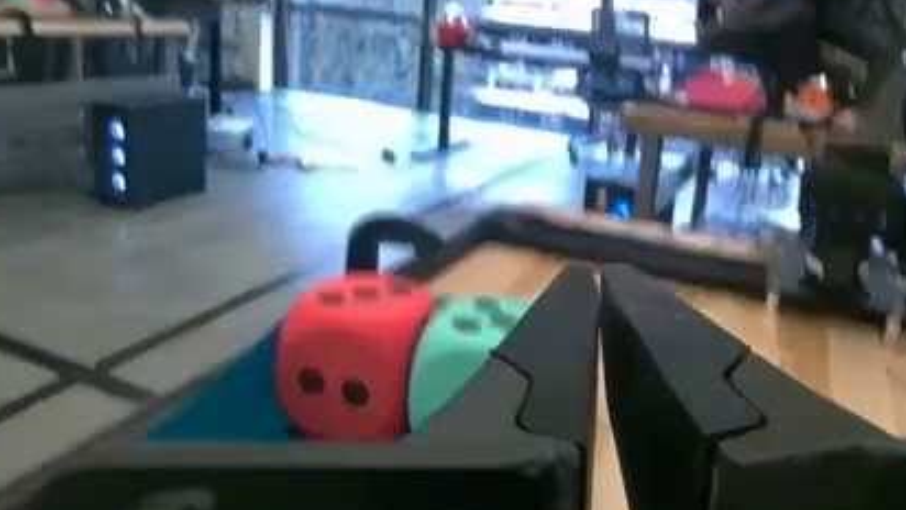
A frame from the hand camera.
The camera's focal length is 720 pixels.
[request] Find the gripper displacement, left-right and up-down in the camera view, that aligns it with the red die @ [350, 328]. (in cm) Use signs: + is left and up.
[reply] [11.5, -16.4]
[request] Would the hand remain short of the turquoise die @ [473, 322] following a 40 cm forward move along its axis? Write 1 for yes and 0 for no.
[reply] 0
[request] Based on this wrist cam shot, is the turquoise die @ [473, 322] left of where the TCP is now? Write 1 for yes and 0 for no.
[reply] 1
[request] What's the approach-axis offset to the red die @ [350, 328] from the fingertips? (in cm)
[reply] 24.4
